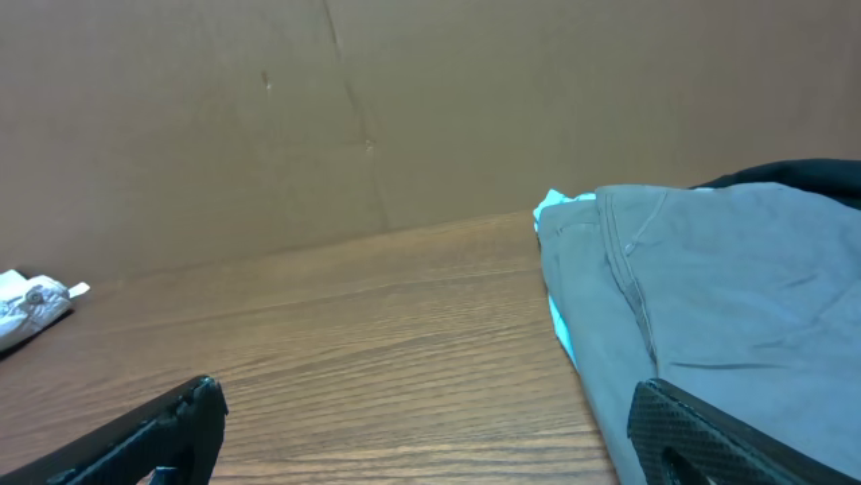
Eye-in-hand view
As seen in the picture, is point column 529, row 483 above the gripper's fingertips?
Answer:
No.
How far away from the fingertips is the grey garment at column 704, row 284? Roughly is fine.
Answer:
Approximately 297 mm.
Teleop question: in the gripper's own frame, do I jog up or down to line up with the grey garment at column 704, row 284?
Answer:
Down.
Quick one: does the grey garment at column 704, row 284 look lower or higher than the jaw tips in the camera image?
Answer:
Higher.
